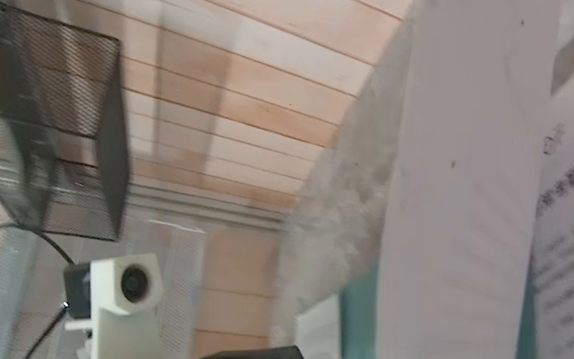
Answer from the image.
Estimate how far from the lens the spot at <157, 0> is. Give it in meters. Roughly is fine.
0.60 m
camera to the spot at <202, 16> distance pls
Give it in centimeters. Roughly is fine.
60 cm
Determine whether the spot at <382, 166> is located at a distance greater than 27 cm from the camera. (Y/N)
Y
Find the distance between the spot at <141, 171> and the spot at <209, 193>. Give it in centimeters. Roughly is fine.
12 cm
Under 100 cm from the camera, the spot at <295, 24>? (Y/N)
Y
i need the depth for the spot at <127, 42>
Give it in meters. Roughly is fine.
0.66 m
